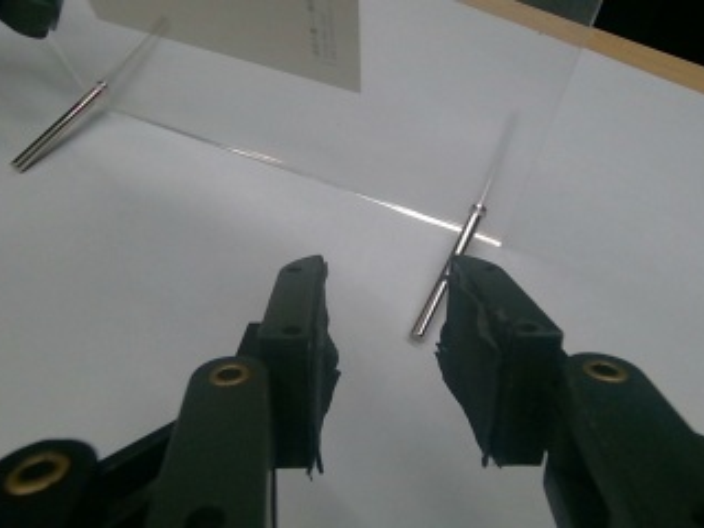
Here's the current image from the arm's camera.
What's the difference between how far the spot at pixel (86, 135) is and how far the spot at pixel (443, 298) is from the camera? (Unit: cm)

Approximately 6.0 cm

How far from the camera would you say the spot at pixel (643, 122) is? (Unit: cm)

Approximately 29.5 cm

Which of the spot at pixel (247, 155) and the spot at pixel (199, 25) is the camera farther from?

The spot at pixel (247, 155)

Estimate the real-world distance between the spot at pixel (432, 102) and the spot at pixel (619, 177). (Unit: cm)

Approximately 13.4 cm

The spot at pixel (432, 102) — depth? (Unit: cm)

Approximately 18.5 cm

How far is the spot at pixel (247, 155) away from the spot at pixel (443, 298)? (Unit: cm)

Approximately 12.8 cm

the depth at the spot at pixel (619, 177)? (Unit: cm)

Approximately 25.6 cm

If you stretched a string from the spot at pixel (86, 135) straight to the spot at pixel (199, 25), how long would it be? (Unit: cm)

Approximately 9.9 cm

